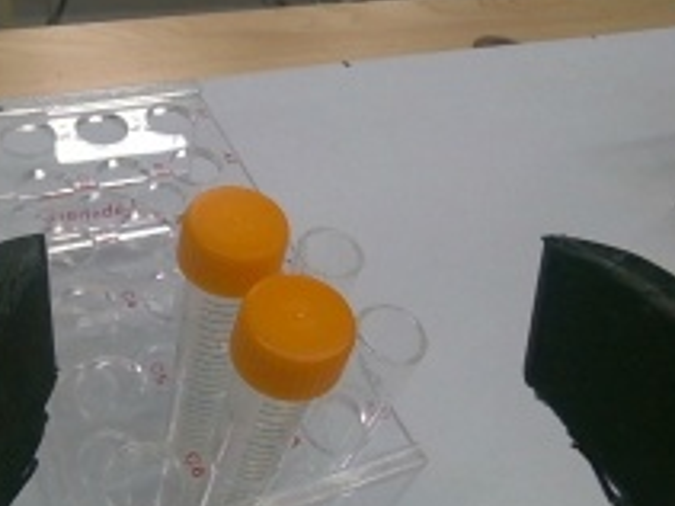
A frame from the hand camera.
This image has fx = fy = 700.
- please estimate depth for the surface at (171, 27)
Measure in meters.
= 0.441
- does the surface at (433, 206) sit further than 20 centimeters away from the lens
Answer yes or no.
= yes
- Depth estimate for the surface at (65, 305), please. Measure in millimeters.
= 170
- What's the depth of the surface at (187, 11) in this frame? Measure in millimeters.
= 1761
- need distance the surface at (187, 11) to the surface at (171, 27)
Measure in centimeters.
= 143.1
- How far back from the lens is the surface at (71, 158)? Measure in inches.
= 8.1
